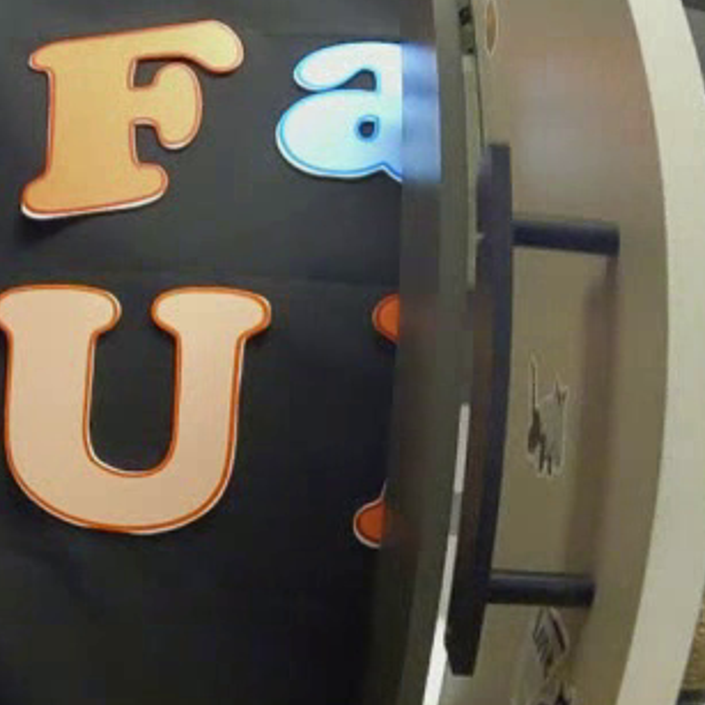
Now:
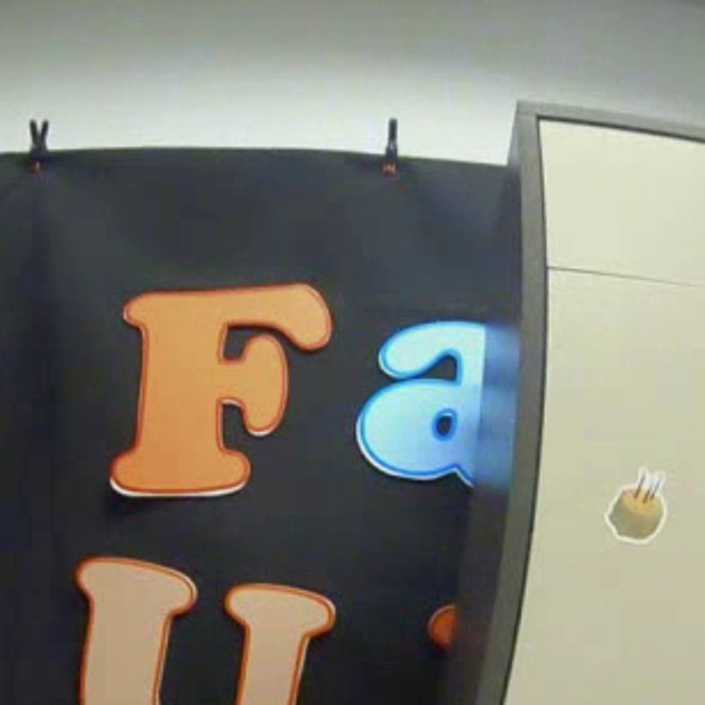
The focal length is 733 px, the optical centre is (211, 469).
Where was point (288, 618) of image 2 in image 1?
[220, 320]
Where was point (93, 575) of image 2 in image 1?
[9, 307]
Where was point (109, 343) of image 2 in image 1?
[15, 96]
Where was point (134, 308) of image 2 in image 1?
[39, 56]
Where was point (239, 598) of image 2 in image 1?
[166, 304]
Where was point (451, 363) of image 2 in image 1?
[369, 76]
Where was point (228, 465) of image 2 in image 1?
[144, 177]
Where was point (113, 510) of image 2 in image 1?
[26, 238]
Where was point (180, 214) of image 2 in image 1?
out of view
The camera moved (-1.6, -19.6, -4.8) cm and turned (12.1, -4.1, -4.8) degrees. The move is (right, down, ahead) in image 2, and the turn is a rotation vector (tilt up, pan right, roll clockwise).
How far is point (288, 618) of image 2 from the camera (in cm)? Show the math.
Same point in image 1: (220, 320)
Lens distortion: too large to triangulate
Estimated depth ≈ 87.6 cm
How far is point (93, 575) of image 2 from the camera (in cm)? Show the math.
Same point in image 1: (9, 307)
Lens distortion: too large to triangulate
Estimated depth ≈ 92.8 cm
